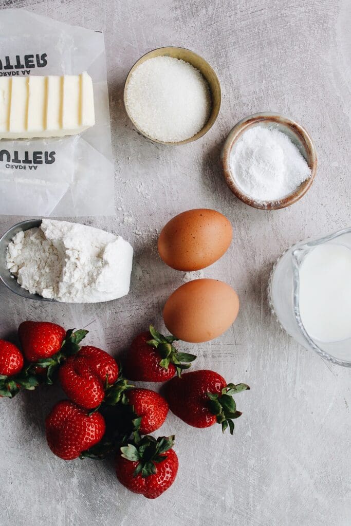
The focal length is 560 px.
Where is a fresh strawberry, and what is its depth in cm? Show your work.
Pixel: (203, 399)
Edges: (166, 390), (240, 413)
Apparent size = sqrt((240 - 166)^2 + (413 - 390)^2) = 77 px
Real size ≈ 5.8 cm
Depth = focal length * real size / apparent size = 560 * 5.8 / 77 = 42.2 cm
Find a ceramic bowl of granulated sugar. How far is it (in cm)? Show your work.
Pixel: (172, 96)
Edges: (141, 57), (203, 134)
Apparent size = sqrt((203 - 141)^2 + (134 - 57)^2) = 99 px
Real size ≈ 7.4 cm
Depth = focal length * real size / apparent size = 560 * 7.4 / 99 = 41.9 cm
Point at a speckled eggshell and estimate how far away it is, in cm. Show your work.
Pixel: (201, 310)
Edges: (165, 323), (237, 297)
Apparent size = sqrt((237 - 165)^2 + (323 - 297)^2) = 77 px
Real size ≈ 5.4 cm
Depth = focal length * real size / apparent size = 560 * 5.4 / 77 = 39.3 cm
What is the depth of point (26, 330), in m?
0.41
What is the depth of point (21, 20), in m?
0.43
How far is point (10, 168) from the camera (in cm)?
43.2
